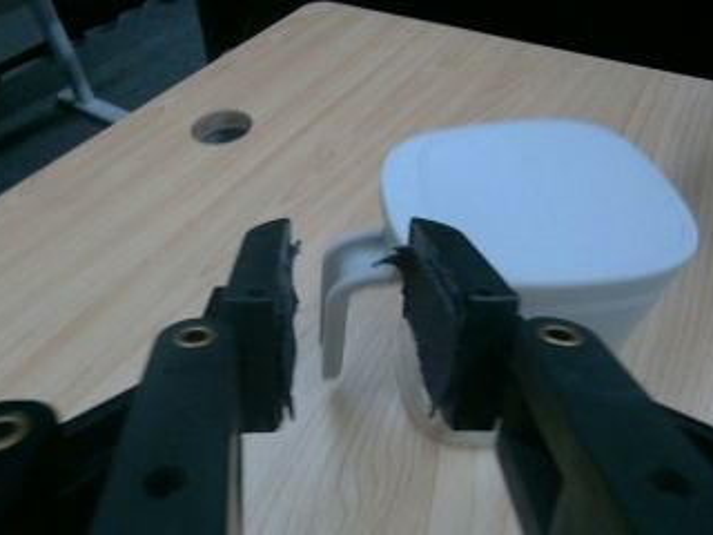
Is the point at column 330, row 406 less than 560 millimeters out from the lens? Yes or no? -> Yes
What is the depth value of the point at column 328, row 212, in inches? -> 12.5 inches
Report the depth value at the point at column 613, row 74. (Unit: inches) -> 16.7 inches
